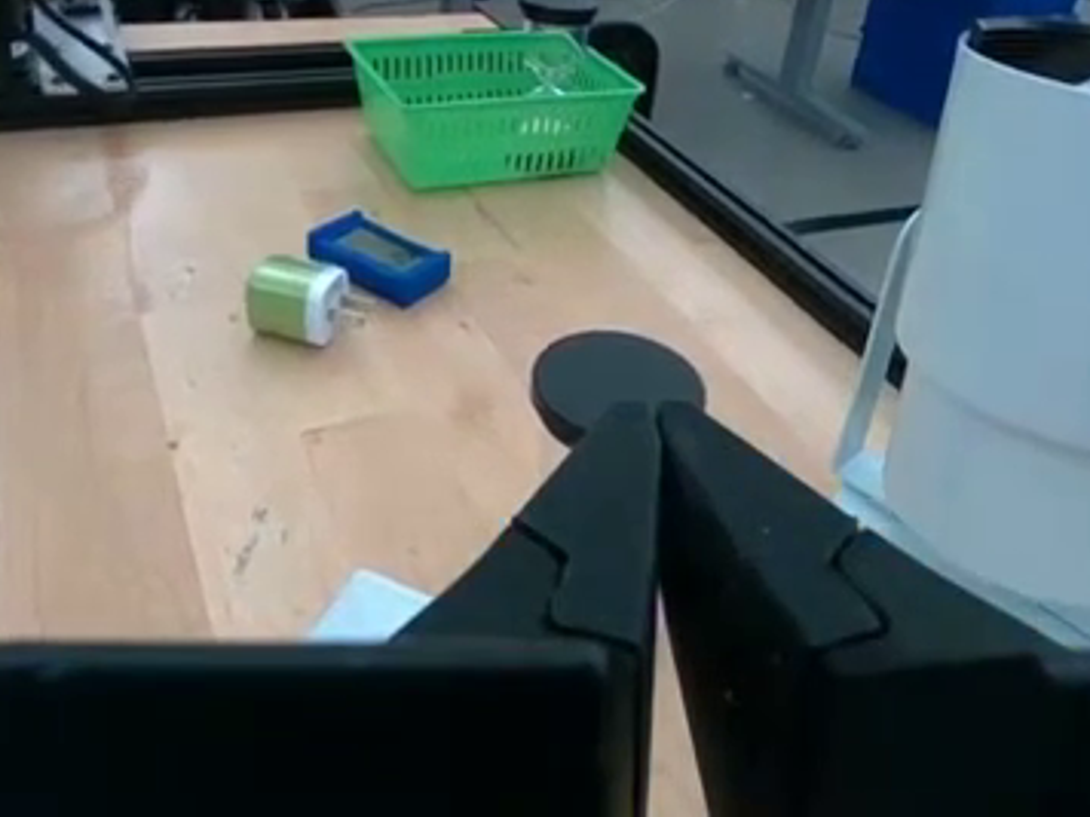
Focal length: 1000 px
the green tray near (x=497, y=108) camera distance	55 cm
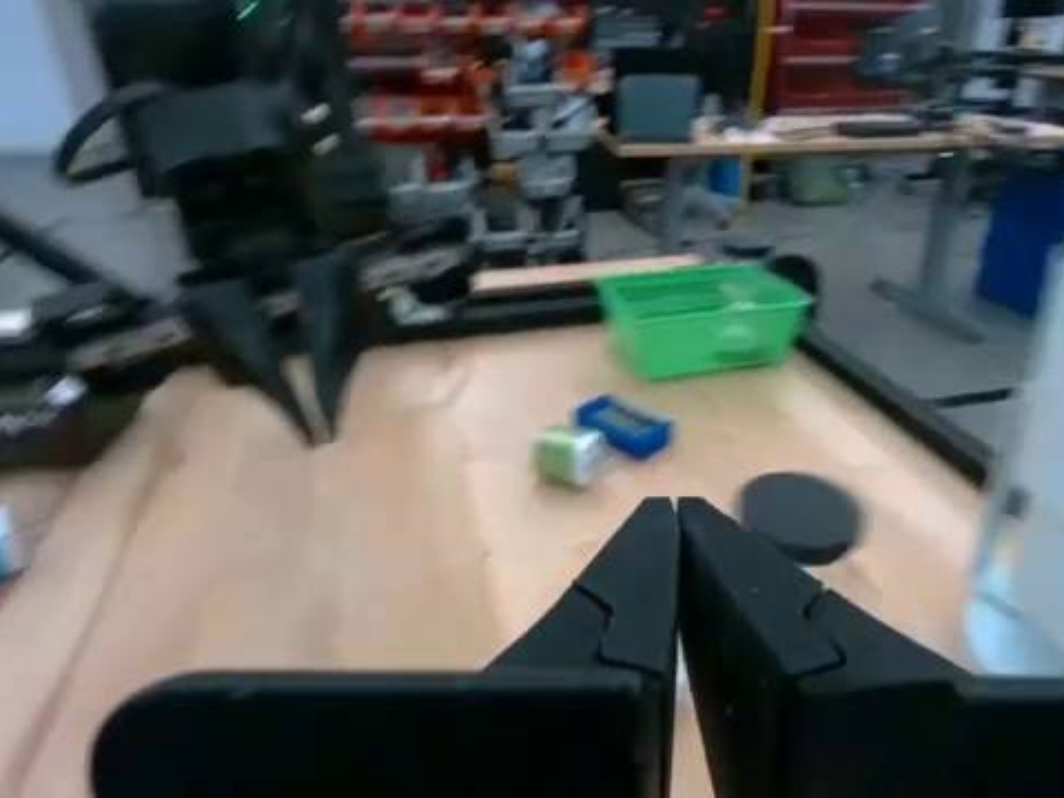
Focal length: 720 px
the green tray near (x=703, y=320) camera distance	56 cm
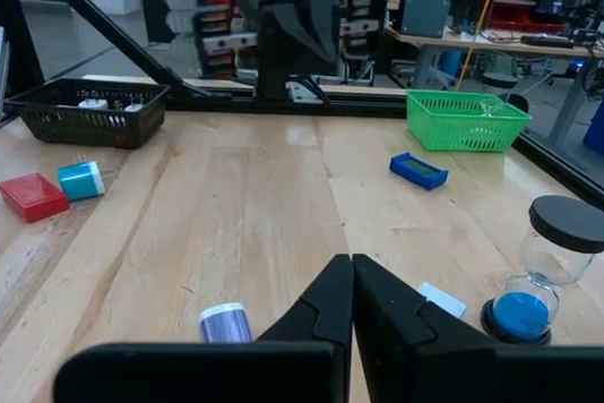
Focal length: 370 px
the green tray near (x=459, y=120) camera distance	49 cm
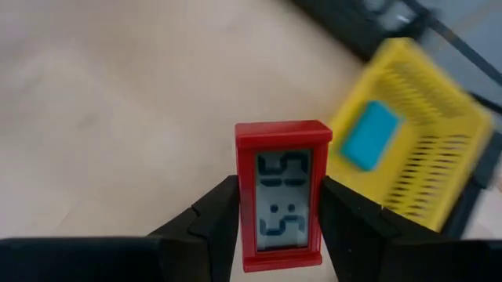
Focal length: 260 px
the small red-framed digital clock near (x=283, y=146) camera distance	9 cm
